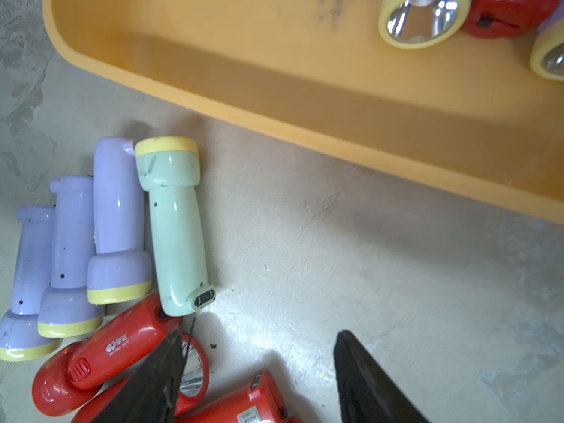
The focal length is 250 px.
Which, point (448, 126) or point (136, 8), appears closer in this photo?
point (448, 126)

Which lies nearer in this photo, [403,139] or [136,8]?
[403,139]

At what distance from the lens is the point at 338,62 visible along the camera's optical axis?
0.189 meters

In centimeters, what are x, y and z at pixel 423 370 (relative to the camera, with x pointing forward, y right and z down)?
(18.3, 9.4, 10.0)

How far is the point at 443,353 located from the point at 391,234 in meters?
0.079

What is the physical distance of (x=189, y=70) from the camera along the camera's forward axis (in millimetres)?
208

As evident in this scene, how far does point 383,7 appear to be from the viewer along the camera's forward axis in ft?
0.512

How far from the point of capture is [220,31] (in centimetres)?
20.4

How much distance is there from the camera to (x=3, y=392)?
9.66 inches

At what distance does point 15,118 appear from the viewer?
0.808 feet

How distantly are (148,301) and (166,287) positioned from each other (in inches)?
1.00

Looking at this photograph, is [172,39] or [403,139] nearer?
[403,139]

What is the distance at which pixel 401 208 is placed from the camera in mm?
186

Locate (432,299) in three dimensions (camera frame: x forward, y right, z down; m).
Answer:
(0.182, 0.100, 0.055)

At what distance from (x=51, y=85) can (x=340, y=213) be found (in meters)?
0.312

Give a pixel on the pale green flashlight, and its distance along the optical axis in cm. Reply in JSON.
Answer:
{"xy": [174, 223], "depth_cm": 18.1}

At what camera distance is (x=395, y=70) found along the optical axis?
0.183 metres

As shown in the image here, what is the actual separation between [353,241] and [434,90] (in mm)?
110
